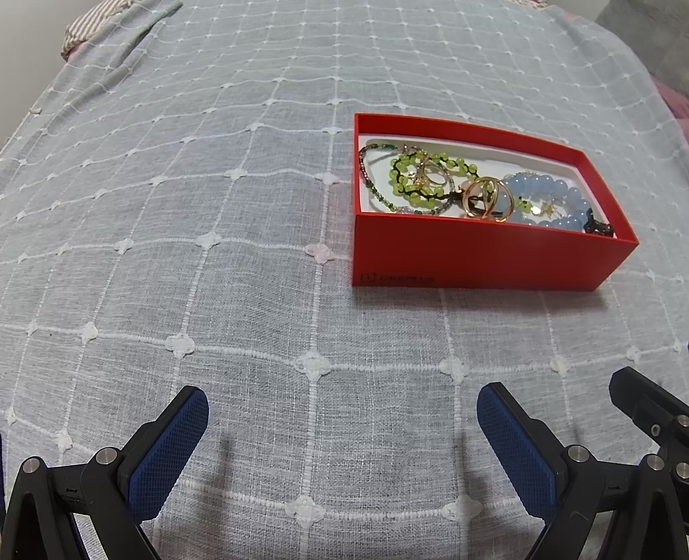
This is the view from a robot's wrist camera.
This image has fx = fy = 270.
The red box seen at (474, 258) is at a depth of 0.153 metres.
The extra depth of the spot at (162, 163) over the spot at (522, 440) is 0.163 metres.
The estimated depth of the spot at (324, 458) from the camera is 0.125 metres.
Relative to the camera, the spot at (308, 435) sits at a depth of 0.130 metres.
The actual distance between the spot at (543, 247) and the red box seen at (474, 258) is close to 0.040 metres.
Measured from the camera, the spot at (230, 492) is 0.112 metres away.
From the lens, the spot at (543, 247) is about 0.141 metres away.
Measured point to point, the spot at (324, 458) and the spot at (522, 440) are 0.086 metres apart.
